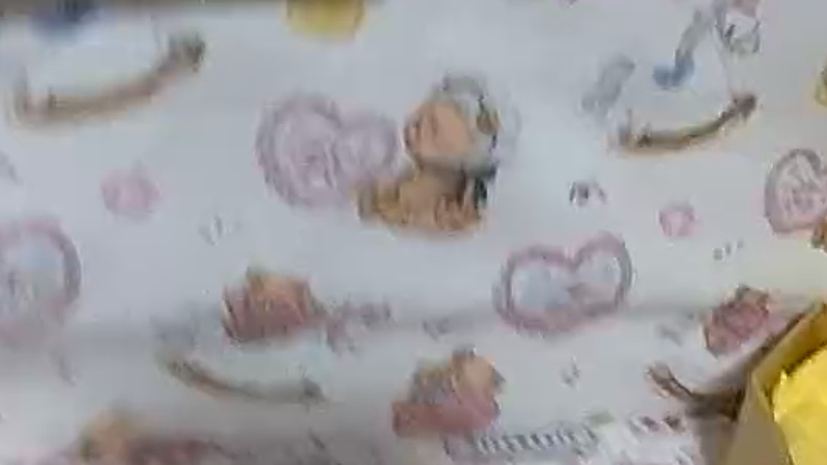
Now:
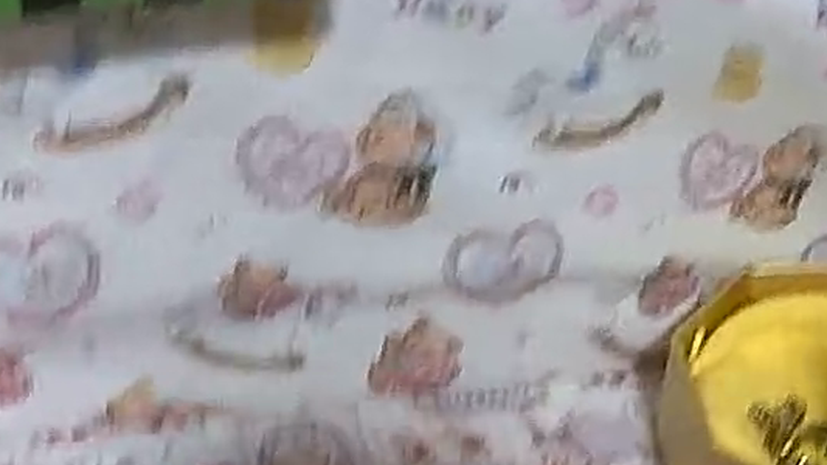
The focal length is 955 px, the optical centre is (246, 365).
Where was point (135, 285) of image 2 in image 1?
[123, 296]
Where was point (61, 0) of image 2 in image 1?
out of view
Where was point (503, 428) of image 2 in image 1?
out of view
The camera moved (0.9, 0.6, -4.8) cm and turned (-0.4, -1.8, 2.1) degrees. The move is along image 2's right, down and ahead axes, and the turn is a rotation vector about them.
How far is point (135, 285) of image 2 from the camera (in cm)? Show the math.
In image 1: (123, 296)
Lens distortion: small
Without the rotation = (123, 296) rotated by (0.4, 1.8, -2.1) degrees = (151, 294)
Disparity in x = 151 - 135 = 16 px
Pixels from centre = 151 - 246 = -95 px
Depth = (focal length × move right - pixels from centre × move ahead) / disparity = (955 × 0.9 - (-95) × (-4.8)) / 16 = (859.5 - 456) / 16 = 403.5 / 16 = 25.2 cm
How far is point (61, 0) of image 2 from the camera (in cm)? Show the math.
In image 1: out of view, so can't triangulate
Depth by eye ≈ 18.9 cm
